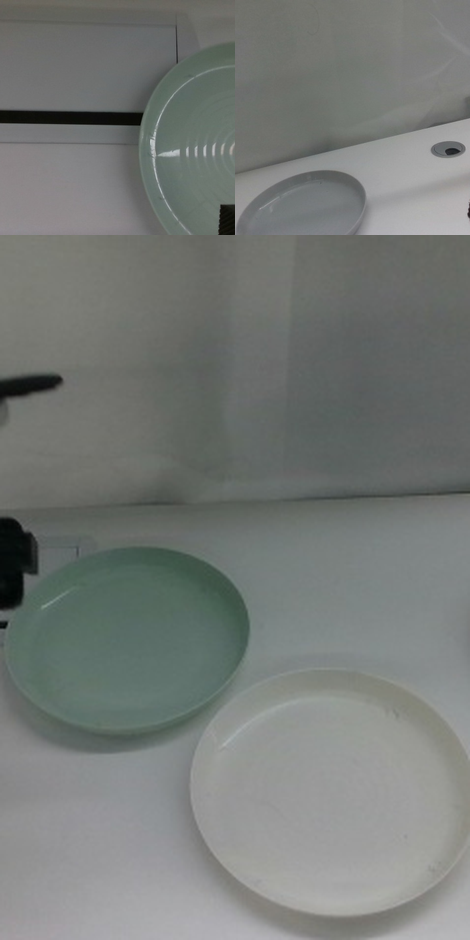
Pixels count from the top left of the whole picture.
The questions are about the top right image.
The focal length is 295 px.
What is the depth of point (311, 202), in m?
0.457
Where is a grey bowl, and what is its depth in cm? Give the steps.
Pixel: (303, 202)
Edge pixels: (250, 202), (365, 202)
Size in pixels = 365 - 250 = 115 px
Actual size ≈ 18.1 cm
Distance from the camera = focal length × actual size / size in pixels = 295 × 18.1 / 115 = 46.4 cm
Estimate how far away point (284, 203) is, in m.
0.471
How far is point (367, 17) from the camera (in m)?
0.558
